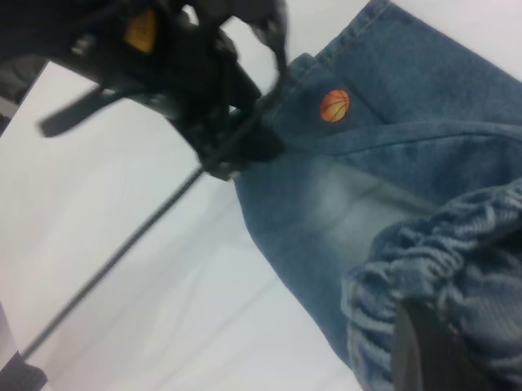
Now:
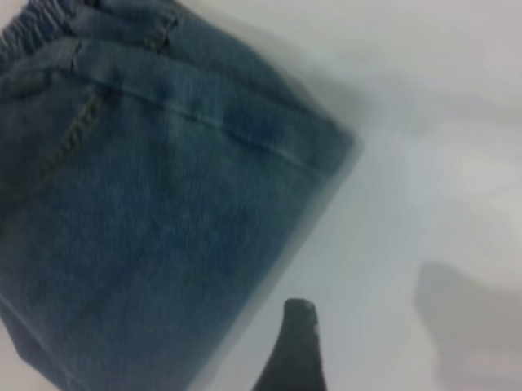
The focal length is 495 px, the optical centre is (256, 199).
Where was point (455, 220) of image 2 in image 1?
out of view
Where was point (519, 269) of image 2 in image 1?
out of view
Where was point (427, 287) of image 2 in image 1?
out of view
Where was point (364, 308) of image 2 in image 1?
out of view
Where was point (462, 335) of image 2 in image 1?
out of view
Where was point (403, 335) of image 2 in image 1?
out of view
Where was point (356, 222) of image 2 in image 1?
out of view
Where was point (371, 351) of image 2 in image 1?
out of view
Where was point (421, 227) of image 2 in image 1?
out of view
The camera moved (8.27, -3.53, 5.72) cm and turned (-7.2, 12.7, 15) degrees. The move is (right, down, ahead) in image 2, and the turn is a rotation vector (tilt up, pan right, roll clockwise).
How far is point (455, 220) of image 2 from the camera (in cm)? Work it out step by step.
Match in image 1: out of view, so can't triangulate
Depth by eye ≈ 21.3 cm
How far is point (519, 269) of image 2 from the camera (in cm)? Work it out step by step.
Match in image 1: out of view, so can't triangulate
Depth by eye ≈ 20.0 cm
